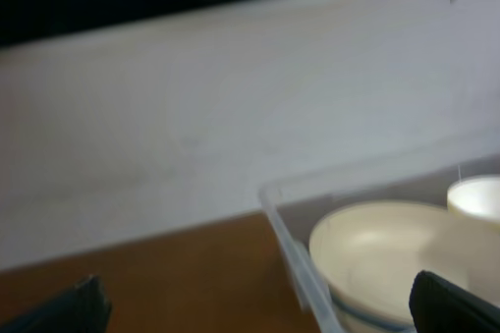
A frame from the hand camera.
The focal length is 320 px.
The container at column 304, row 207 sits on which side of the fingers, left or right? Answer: right
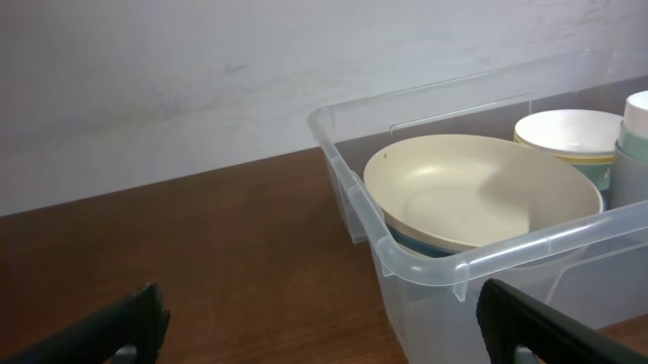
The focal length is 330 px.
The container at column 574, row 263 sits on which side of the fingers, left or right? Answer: right
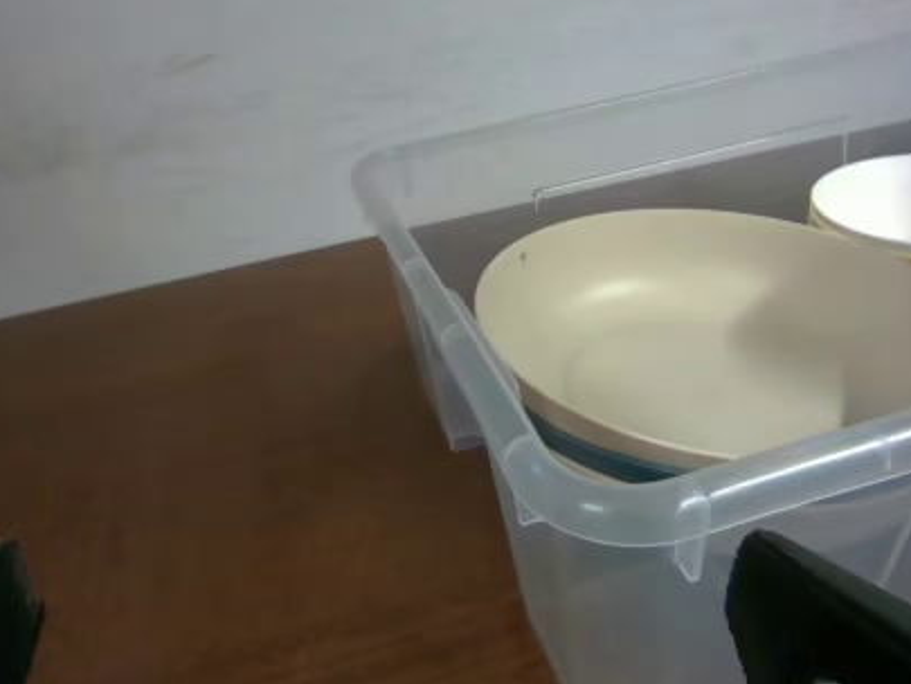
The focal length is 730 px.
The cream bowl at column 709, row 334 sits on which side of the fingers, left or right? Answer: right
